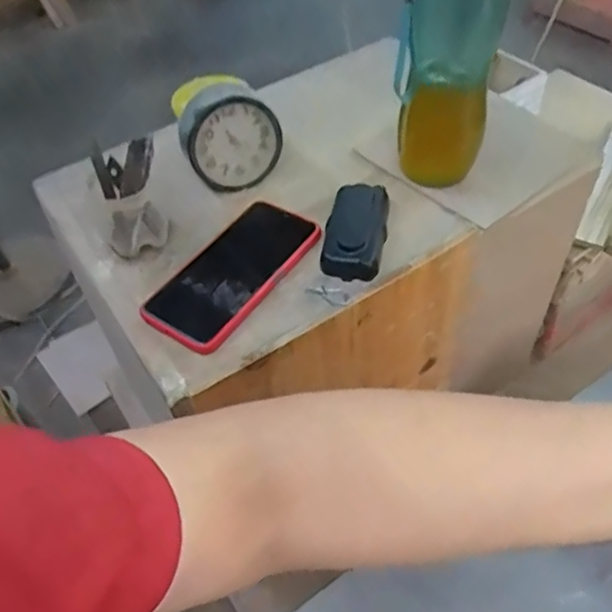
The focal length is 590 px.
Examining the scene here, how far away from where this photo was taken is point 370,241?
1.668 feet

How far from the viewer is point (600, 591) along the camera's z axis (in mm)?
642

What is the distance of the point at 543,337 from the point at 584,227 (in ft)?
0.588

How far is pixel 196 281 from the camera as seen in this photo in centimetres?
49.8

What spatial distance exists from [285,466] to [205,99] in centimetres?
38.5

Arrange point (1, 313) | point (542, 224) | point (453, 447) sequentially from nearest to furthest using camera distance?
point (453, 447), point (542, 224), point (1, 313)

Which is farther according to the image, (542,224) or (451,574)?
(451,574)

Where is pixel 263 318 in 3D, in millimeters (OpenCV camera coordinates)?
(-35, 11, 494)

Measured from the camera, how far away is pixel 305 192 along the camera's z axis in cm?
62.3

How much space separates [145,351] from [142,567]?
0.883ft

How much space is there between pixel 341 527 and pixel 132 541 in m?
0.095

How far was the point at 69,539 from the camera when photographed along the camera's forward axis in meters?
0.184

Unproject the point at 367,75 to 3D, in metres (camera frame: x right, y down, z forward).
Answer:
(0.069, -0.257, 0.664)

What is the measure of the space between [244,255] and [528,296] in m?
0.353

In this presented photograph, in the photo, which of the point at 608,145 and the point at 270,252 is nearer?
the point at 270,252

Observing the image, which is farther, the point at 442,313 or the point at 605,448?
the point at 442,313

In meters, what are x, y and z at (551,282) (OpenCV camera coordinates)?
(0.289, -0.028, 0.700)

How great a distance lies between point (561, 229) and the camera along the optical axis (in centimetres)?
62.5

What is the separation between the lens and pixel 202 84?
56.8 centimetres

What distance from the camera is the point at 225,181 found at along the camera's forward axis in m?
0.591

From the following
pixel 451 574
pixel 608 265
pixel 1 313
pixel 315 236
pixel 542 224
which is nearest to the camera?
pixel 315 236

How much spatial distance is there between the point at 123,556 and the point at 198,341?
279 mm

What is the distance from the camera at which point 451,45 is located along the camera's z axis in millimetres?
485
